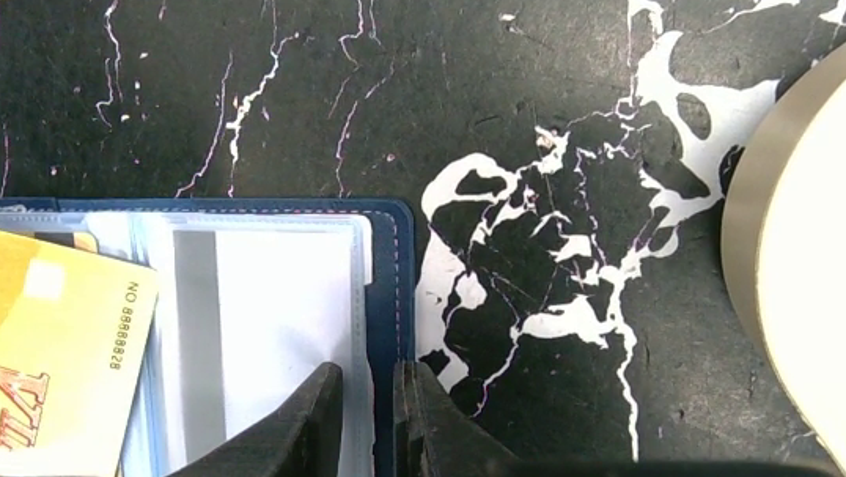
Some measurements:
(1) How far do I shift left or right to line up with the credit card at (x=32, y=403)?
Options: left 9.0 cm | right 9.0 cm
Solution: left 9.0 cm
